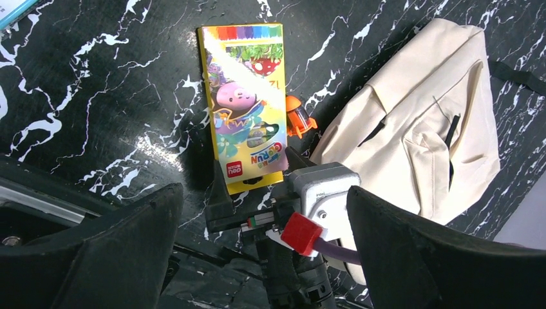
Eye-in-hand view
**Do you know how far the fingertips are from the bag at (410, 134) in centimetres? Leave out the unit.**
30.0

